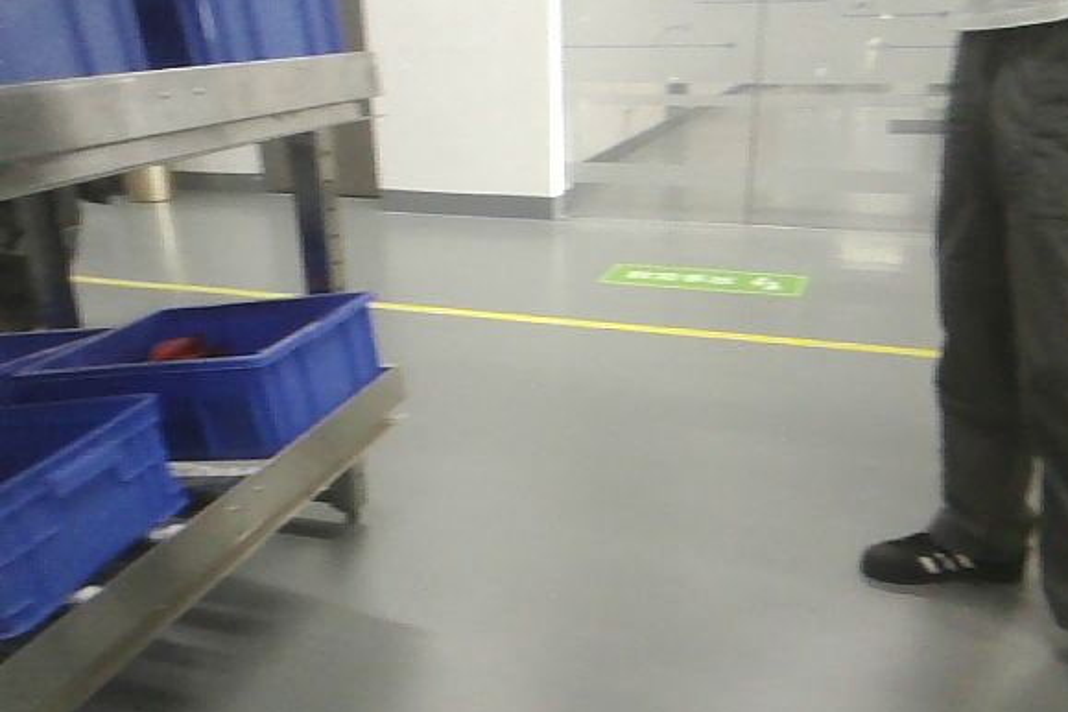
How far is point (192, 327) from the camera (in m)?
1.752
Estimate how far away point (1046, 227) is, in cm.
124.1
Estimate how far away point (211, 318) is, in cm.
172.2
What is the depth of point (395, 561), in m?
1.748
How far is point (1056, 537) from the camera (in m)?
1.408
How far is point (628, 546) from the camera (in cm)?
177.6
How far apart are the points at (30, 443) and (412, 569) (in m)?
0.675
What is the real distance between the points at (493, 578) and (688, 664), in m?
0.442
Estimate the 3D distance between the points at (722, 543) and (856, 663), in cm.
41.0
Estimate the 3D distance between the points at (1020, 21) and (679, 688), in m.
1.071
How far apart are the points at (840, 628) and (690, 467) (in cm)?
61.2
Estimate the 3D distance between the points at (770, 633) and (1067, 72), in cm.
94.1
